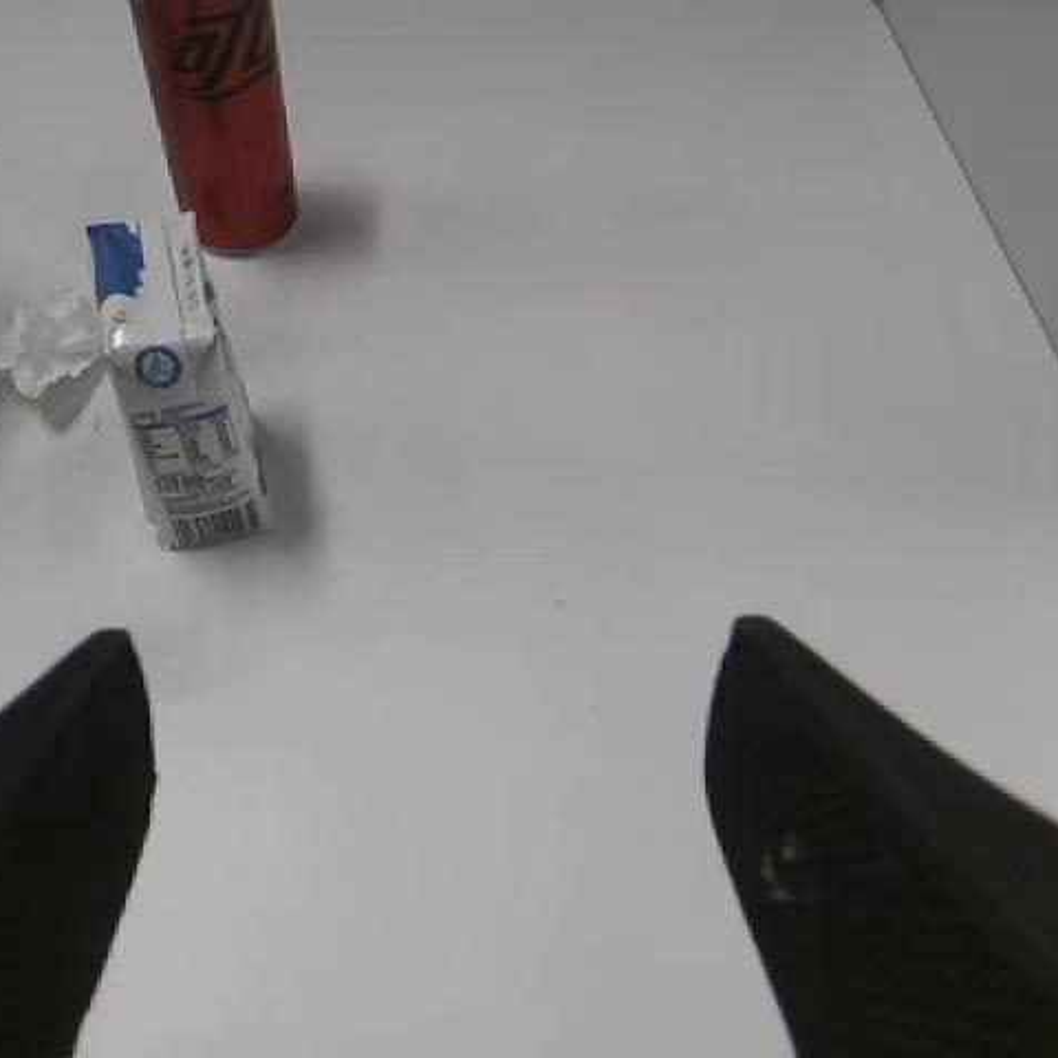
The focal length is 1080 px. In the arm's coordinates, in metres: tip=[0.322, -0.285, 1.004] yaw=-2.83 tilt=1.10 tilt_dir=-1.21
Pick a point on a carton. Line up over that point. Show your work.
Carton: pixel (186, 402)
Going straight down, the gripper lands: below the picture
Error right in the picture ≈ -0.087 m
Error up in the picture ≈ 0.175 m
Picture right, in the arm's axes = (cos(yaw), sin(yaw)) = (cos(-2.83), sin(-2.83)) = (-0.952, -0.307)
Picture up, in the arm's axes = (-sin(yaw), cos(yaw)) = (0.307, -0.952)
Move = error right · picture right + error up · picture up = -0.087 · (-0.952, -0.307) + 0.175 · (0.307, -0.952) = (0.137, -0.140) m
Goal = tip + move = (0.322, -0.285) + (0.137, -0.140) = (0.459, -0.425) m
Distance to move = √(0.137² + (-0.140)²) = 0.196 m
Lined up before the move (within 0.02 m)? 0.196 ≥ 0.02, so no
